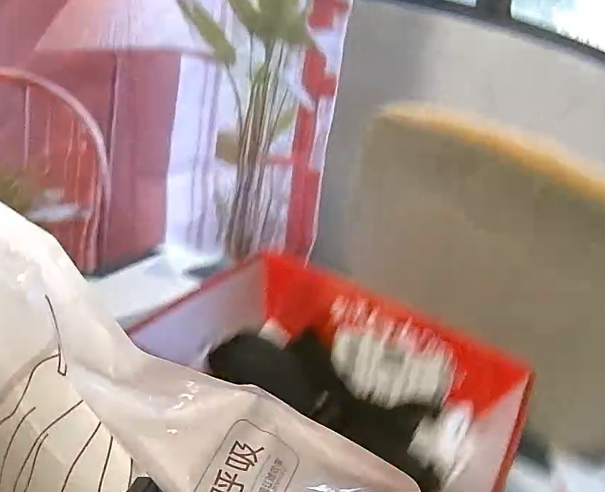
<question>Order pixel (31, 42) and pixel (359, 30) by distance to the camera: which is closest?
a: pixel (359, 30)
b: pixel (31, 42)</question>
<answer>b: pixel (31, 42)</answer>
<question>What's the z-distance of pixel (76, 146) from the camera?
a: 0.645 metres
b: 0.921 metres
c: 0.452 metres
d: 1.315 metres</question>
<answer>a: 0.645 metres</answer>
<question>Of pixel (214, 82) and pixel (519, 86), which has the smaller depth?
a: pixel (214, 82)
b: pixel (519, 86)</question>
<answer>a: pixel (214, 82)</answer>
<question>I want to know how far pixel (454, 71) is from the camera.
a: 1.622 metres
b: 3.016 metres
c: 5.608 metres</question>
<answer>a: 1.622 metres</answer>
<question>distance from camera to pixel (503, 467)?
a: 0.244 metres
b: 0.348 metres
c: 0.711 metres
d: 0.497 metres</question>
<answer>b: 0.348 metres</answer>
